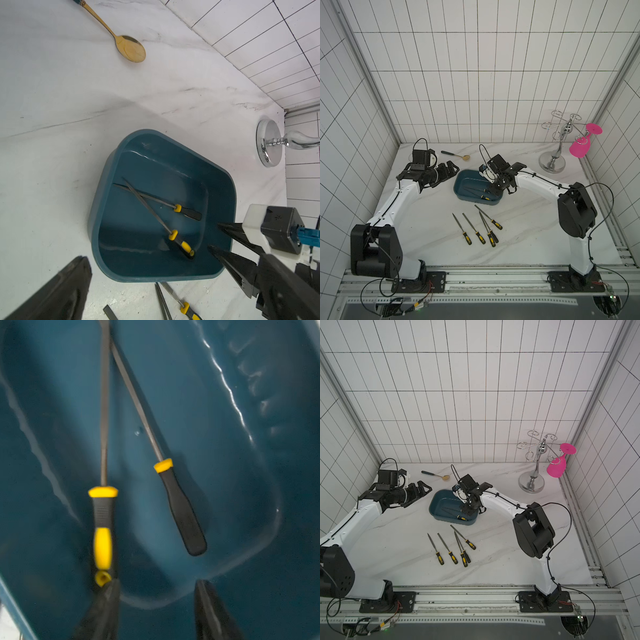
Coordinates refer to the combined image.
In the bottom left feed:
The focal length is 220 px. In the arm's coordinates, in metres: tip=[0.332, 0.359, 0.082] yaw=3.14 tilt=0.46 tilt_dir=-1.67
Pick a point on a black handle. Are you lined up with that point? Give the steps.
Black handle: pixel (179, 509)
Where the gripper would land: (156, 543)
Gap right in the picture: about 0.015 m
Gap up in the picture: about 0.025 m
Picture right, in the arm's axes = (cos(yaw), sin(yaw)) = (cos(3.14), sin(3.14)) = (-1.000, 0.002)
Picture up, in the arm's axes = (-sin(yaw), cos(yaw)) = (-0.002, -1.000)
Move = gap right * picture right + gap up * picture up = 0.015 * (-1.000, 0.002) + 0.025 * (-0.002, -1.000) = (-0.015, -0.025) m
Target = tip + move = (0.332, 0.359) + (-0.015, -0.025) = (0.317, 0.334) m
Distance to move = sqrt((-0.015)^2 + (-0.025)^2) = 0.029 m
Lined up (within 0.02 m)? 0.029 >= 0.02, so no
